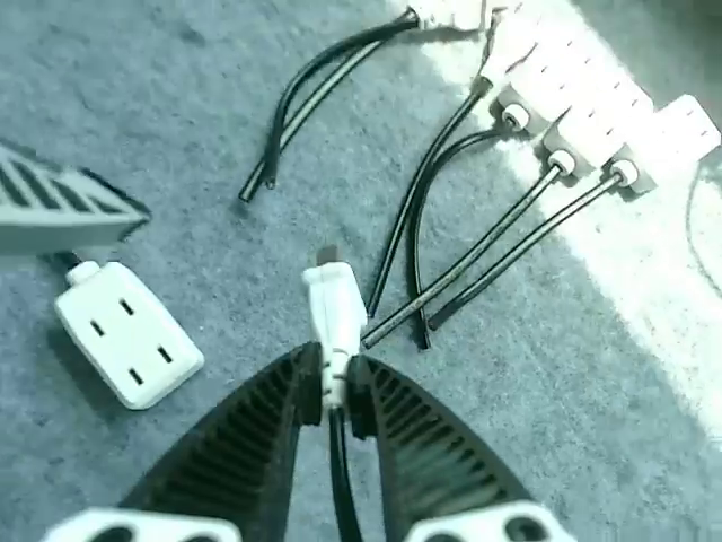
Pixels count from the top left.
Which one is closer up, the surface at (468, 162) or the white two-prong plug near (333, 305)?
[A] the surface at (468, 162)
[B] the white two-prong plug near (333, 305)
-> [B]
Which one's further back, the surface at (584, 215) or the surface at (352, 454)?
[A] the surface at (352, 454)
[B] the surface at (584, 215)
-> [B]
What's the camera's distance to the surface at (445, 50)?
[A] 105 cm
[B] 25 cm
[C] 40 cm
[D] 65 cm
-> [B]
